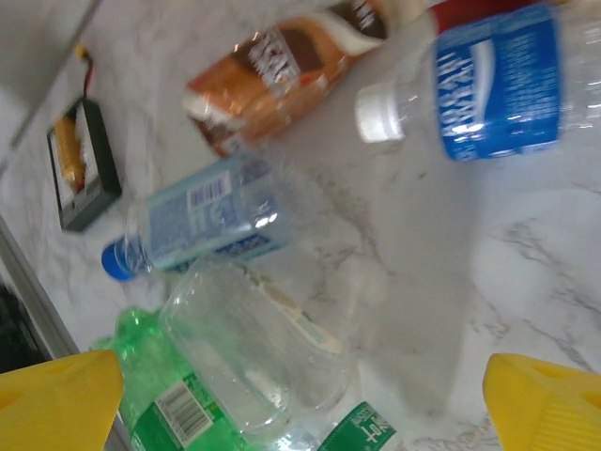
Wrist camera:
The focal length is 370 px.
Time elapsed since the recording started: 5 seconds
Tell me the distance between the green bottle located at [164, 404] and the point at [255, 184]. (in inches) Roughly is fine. 5
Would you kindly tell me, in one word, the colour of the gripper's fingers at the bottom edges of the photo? Yellow
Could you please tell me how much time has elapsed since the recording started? 5 seconds
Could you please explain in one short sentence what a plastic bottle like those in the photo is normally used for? It is normally used for holding drinks.
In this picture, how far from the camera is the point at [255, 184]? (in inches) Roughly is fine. 8
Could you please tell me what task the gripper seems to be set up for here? Picking up or sorting bottles
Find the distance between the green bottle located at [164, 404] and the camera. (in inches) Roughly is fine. 7
